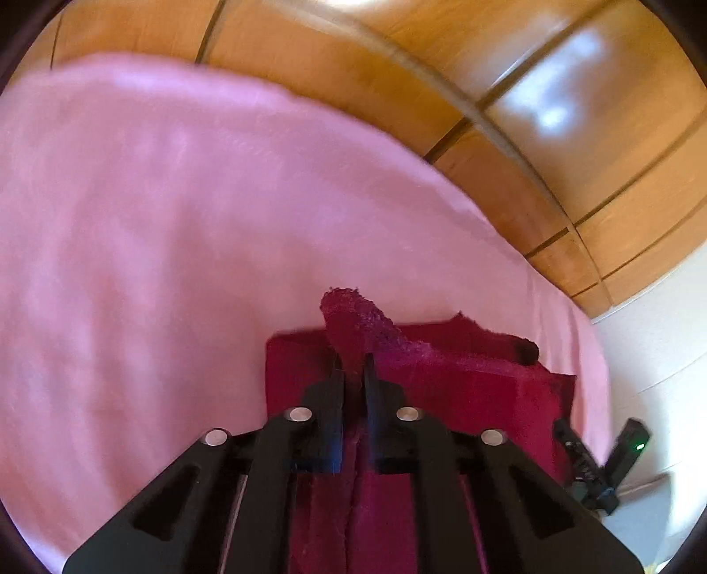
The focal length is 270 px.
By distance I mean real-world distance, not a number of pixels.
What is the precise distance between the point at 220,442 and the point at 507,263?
1.488 ft

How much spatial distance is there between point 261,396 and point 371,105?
369 mm

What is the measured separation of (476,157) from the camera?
14.80 inches

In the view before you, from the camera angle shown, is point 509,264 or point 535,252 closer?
point 509,264

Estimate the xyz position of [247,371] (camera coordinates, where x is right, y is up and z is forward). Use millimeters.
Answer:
(-54, -41, 128)

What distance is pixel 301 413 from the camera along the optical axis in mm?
76

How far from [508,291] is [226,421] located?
38.2 centimetres

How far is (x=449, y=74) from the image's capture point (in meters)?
0.263

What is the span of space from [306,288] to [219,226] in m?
0.069

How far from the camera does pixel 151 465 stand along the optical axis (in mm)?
77

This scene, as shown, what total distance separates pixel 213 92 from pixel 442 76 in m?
0.287

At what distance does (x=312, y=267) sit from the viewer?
0.179 m

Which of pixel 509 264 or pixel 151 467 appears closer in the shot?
pixel 151 467

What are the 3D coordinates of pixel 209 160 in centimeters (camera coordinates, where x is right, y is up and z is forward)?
(-10.9, 10.0, 16.8)

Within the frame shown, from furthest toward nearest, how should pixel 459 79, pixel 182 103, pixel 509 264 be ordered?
pixel 509 264 → pixel 459 79 → pixel 182 103

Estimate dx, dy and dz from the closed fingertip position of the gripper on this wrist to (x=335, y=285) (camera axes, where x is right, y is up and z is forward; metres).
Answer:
(-0.012, 0.040, 0.053)

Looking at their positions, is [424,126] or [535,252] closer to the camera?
[424,126]

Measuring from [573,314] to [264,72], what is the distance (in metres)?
0.885

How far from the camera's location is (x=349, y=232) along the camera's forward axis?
0.215 meters

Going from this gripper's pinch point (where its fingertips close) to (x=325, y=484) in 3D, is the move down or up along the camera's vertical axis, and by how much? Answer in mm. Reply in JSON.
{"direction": "down", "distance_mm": 58}

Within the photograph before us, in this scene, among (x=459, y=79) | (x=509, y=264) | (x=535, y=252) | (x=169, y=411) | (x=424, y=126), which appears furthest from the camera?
(x=535, y=252)

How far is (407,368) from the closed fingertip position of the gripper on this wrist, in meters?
0.044

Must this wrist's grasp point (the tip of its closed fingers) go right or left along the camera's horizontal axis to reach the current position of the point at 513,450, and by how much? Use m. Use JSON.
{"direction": "right", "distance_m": 0.045}

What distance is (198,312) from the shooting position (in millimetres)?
126

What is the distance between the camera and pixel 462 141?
1.164 ft

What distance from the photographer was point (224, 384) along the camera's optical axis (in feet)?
0.388

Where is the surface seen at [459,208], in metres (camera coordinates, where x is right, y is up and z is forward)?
(0.164, 0.129, 0.387)
